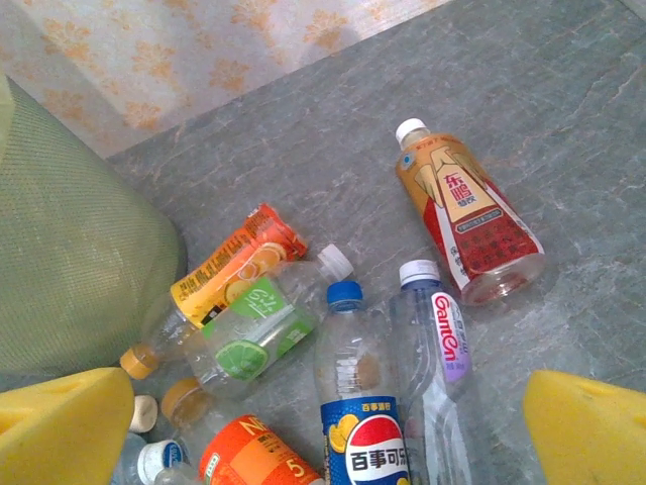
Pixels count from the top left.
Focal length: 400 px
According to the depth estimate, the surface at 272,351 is 13.1 inches from the camera.
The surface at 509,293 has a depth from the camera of 12.8 inches.
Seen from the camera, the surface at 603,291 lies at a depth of 12.0 inches.
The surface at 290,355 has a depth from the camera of 14.3 inches.
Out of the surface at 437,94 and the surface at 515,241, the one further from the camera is the surface at 437,94.
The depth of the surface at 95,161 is 13.9 inches.
